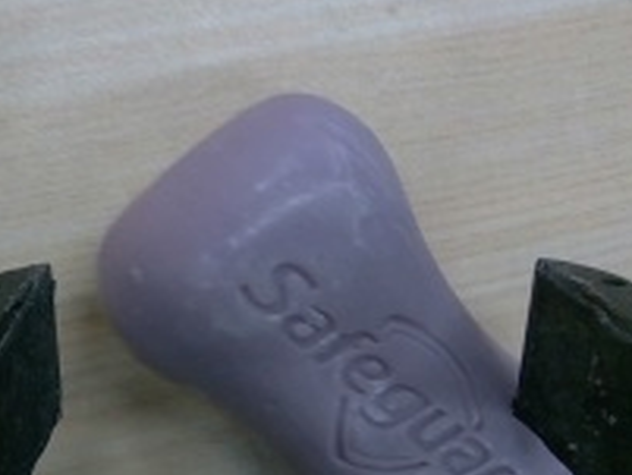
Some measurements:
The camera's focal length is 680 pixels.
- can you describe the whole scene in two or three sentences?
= a purple soap bar with rounded ends and a narrower middle lies at an angle on a pale wood-grain surface, running out of view at the bottom. it has raised or pressed lettering that starts with "safegua" and a curved outline around part of it. two dark gripper fingers poke in from the left and right edges.
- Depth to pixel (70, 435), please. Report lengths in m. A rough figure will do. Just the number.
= 0.11
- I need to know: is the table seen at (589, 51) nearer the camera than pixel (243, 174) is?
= no
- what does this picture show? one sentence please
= a purple bar of safeguard soap lying on a light wood-grain surface, with dark gripper fingers on either side.
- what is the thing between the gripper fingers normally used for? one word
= washing
